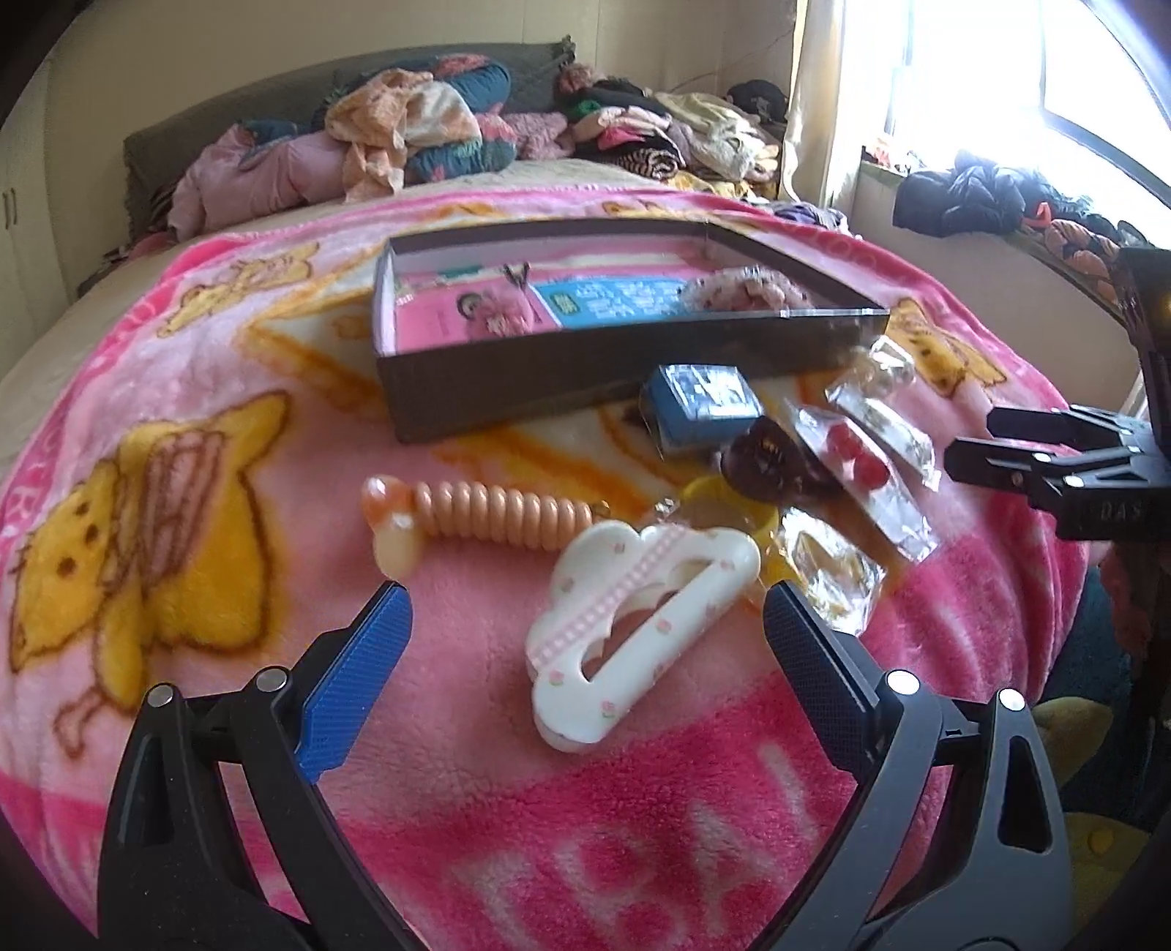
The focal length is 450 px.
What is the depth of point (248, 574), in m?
0.117
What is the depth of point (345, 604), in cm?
11.9
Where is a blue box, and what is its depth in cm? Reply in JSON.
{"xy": [700, 407], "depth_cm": 16.5}
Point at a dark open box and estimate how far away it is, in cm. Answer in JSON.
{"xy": [586, 366], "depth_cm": 17.9}
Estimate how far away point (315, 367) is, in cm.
21.9
